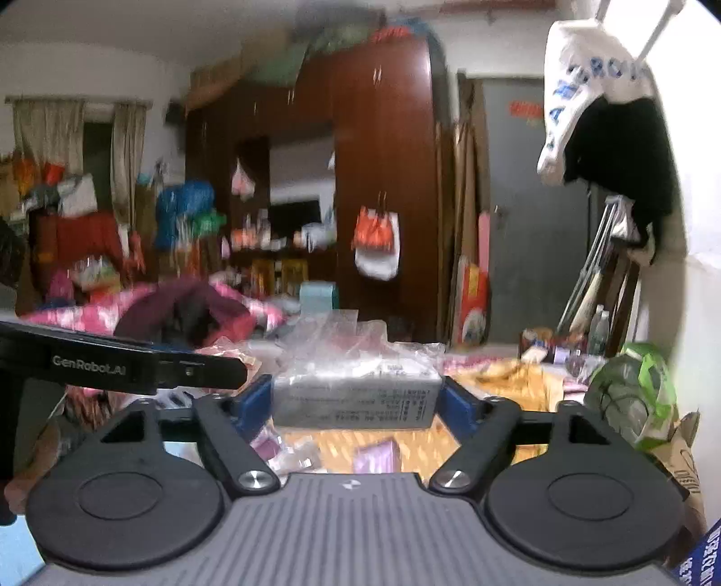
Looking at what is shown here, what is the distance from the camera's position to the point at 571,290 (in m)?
2.137

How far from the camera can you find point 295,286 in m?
2.801

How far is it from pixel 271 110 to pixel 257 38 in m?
0.932

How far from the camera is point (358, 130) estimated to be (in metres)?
2.256

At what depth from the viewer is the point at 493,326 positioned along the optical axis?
96.45 inches

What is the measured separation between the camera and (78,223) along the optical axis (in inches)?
83.82

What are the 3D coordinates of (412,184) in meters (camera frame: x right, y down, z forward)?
(0.373, -0.799, 2.193)

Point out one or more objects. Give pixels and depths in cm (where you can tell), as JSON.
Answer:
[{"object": "dark wooden wardrobe", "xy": [387, 180], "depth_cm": 226.4}, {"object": "grey door", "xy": [531, 234], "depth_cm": 219.1}, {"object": "green bag", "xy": [640, 387]}]

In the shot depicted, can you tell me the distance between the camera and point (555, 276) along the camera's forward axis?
85.58 inches

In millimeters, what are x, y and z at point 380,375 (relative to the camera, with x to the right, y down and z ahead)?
(8, 27, 120)

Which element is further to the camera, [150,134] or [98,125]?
[150,134]

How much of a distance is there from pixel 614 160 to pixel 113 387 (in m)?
1.136

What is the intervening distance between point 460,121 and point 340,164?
1054 mm

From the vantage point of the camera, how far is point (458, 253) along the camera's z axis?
2.423 metres

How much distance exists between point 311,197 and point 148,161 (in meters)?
2.057

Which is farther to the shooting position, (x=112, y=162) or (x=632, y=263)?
(x=112, y=162)

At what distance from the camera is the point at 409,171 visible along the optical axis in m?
2.175

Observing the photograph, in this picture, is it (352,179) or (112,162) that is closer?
(352,179)
